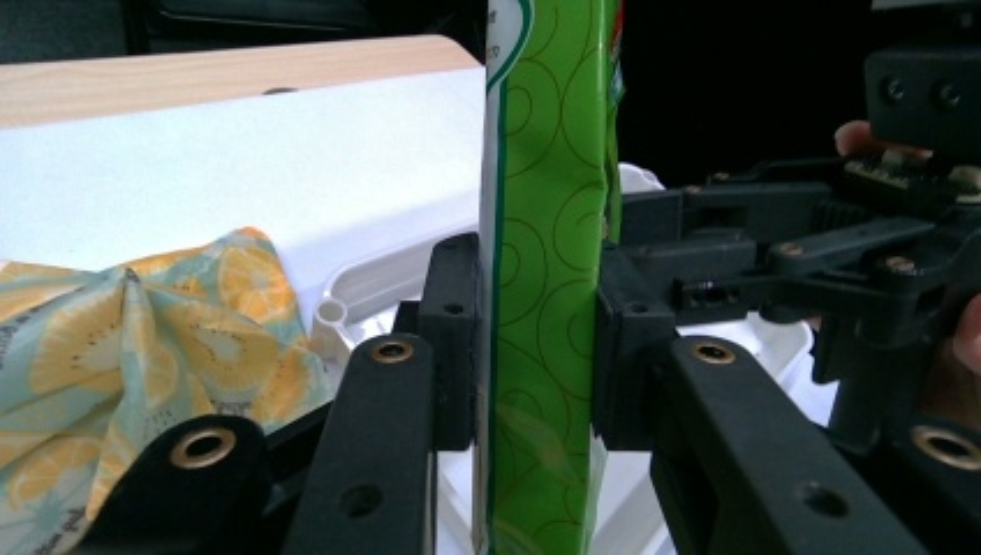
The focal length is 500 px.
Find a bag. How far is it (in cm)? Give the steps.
Location: (551, 232)
Edge pixels: (483, 276), (598, 278)
Span in the image = √((598 - 483)² + (278 - 276)²) = 115 px
Real span ≈ 2.0 cm
Distance from the camera = focal length × real span / span in the image = 500 × 2.0 / 115 = 8.7 cm
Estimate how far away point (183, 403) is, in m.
0.18
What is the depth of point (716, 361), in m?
0.07
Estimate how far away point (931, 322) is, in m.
0.13
